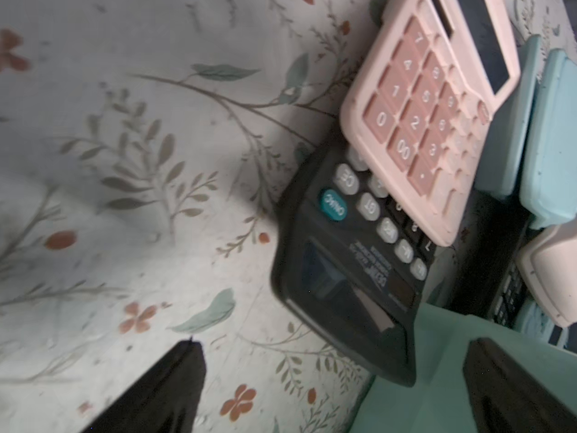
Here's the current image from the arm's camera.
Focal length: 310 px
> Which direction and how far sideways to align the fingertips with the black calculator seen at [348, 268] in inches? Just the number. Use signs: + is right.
0.4
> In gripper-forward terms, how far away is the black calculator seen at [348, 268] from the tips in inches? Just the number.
2.1
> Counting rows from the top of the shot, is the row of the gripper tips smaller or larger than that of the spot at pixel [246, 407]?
smaller
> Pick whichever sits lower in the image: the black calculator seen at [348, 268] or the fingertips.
the fingertips
